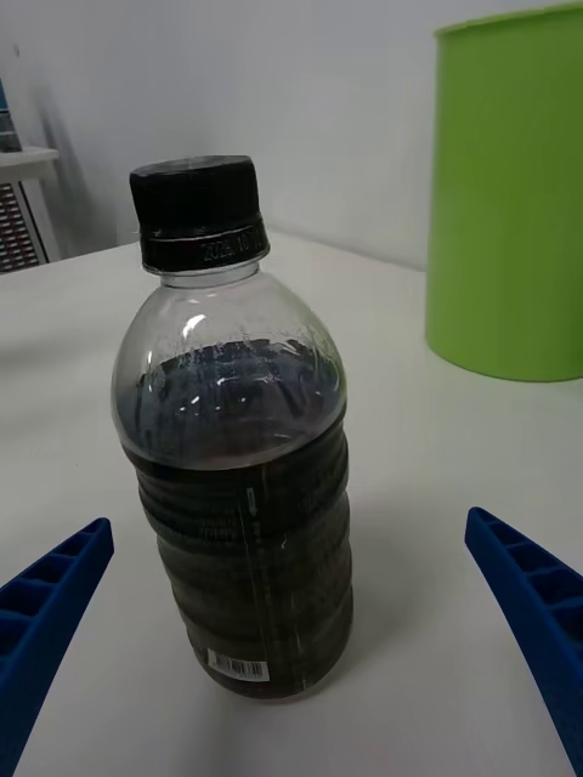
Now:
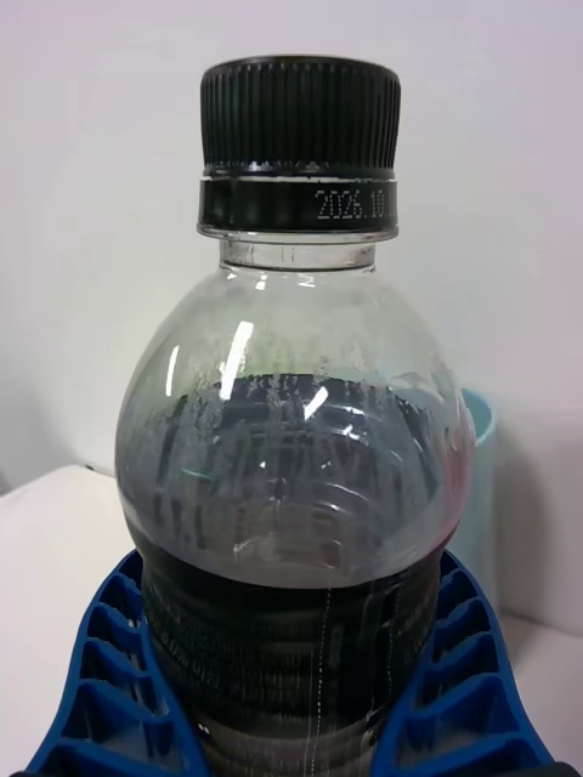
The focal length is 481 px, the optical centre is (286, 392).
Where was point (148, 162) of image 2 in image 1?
out of view
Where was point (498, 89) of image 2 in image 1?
out of view
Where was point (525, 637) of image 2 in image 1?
out of view
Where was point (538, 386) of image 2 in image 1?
out of view
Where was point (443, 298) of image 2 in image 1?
out of view
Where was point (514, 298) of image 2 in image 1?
out of view
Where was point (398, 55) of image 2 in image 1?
out of view
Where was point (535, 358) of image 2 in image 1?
out of view
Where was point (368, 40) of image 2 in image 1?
out of view
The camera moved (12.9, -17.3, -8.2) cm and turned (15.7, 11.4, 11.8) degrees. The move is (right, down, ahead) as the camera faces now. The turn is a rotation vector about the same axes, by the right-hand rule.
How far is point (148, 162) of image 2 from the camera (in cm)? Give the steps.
Same point in image 1: out of view, so can't triangulate
Depth ≈ 51.0 cm
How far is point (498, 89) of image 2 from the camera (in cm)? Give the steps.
Same point in image 1: out of view, so can't triangulate
Depth ≈ 29.7 cm
